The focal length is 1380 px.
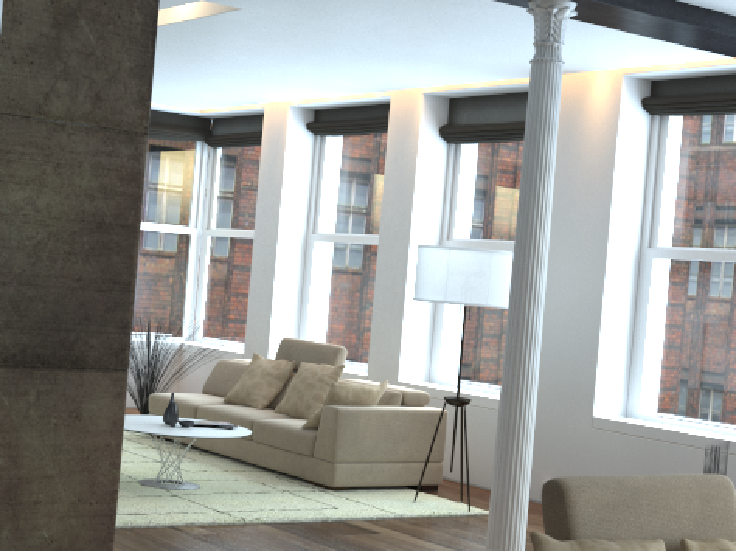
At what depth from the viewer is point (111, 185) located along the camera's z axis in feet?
18.6

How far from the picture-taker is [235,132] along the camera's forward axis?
45.3 feet

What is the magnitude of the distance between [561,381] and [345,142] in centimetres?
368

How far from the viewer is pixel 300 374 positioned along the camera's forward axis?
10.5 meters

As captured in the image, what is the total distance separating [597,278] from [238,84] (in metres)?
3.56

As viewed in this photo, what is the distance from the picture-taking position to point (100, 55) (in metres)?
5.60

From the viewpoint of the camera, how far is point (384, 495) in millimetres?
9404

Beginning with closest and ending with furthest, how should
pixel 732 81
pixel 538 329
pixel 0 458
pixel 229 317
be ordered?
pixel 0 458, pixel 538 329, pixel 732 81, pixel 229 317

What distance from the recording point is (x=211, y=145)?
14.0 metres

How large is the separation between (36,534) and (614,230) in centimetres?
525

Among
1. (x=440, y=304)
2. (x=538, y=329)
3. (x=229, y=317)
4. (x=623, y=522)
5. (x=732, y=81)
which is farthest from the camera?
(x=229, y=317)

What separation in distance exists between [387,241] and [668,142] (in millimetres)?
2596

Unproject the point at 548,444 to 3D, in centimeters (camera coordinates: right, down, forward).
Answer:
(126, 119, 986)

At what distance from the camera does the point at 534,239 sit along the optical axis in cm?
680

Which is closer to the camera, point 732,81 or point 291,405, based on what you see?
point 732,81

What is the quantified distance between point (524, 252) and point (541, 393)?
3.31 metres

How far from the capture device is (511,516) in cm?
679

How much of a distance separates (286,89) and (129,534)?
5173 millimetres

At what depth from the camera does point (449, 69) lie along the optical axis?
32.2ft

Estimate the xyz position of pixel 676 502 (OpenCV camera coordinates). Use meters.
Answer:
(0.93, 0.69, 4.33)

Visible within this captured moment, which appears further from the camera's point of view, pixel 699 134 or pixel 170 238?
pixel 170 238

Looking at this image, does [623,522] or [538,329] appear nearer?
[623,522]

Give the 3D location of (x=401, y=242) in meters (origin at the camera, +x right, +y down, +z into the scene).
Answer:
(0.26, -0.26, 11.24)
